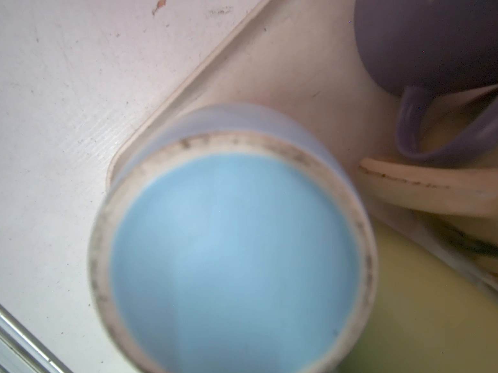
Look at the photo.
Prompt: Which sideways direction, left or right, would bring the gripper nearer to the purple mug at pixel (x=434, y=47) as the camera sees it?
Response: Right.

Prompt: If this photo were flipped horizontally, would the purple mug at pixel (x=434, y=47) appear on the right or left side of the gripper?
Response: Left.

